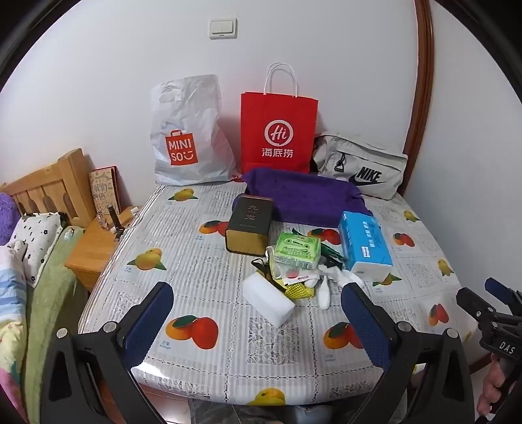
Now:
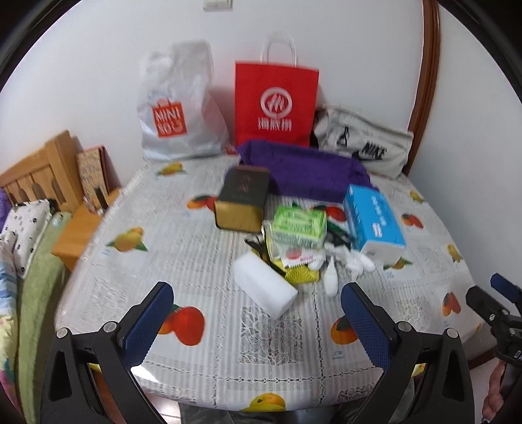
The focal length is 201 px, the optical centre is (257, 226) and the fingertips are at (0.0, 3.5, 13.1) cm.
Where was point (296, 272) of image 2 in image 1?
[294, 289]
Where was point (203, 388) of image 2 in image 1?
[216, 384]
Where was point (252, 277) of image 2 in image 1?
[258, 293]
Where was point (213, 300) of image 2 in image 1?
[225, 312]
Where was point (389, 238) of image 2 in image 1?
[376, 259]
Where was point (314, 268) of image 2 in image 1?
[309, 286]
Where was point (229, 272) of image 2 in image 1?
[238, 289]
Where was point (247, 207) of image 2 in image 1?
[253, 234]
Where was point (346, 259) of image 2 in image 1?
[338, 278]
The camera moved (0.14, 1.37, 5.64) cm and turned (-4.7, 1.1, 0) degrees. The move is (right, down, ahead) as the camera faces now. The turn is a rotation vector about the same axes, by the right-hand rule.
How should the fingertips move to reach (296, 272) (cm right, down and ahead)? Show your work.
Same point in image 1: (294, 289)
Lens distortion: small
Without the rotation = (294, 289) rotated by (4.7, -1.1, 0) degrees = (289, 271)
Shift in x = 289 - 296 = -7 px, too small to triangulate
Depth: about 26.5 cm
Right of the camera: about 5.3 cm
Down from the camera: about 6.2 cm
From the fingertips = (right, down, depth) - fingertips = (5.3, 6.2, 26.5) - (0.0, 3.5, 13.1) = (5.3, 2.7, 13.4) cm
Would closing now pinch that exact spot? no
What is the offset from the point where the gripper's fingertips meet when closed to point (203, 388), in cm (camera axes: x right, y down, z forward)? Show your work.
Same point in image 1: (216, 384)
Lens distortion: large, but it has little effect on this depth
Without the rotation = (216, 384) rotated by (4.7, -1.1, 0) degrees = (214, 359)
Shift in y = 359 - 388 = -29 px
Pixels from centre = 359 - 226 = 133 px
Depth = (focal length * move down - pixels from centre * move ahead) / shift = (201 * 1.37 - 133 * 5.64) / (-29) = (275.37 - 750.12) / (-29) = -474.75 / (-29) = 16.4 cm
Right of the camera: about -6.1 cm
Down from the camera: about 18.0 cm
From the fingertips = (right, down, depth) - fingertips = (-6.1, 18.0, 16.4) - (0.0, 3.5, 13.1) = (-6.1, 14.5, 3.3) cm
Would closing now pinch that exact spot? no
